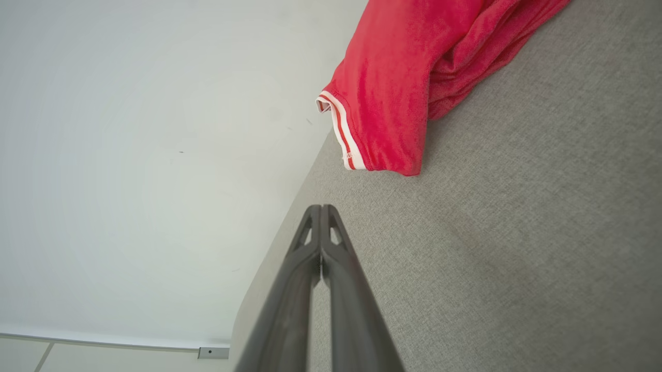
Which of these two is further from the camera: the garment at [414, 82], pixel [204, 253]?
pixel [204, 253]
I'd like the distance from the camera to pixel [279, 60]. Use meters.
about 0.505 meters
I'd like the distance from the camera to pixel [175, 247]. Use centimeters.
about 71.9 centimeters
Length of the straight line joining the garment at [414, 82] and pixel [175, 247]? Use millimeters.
about 789 millimeters
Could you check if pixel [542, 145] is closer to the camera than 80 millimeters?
no
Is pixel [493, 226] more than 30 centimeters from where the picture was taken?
no
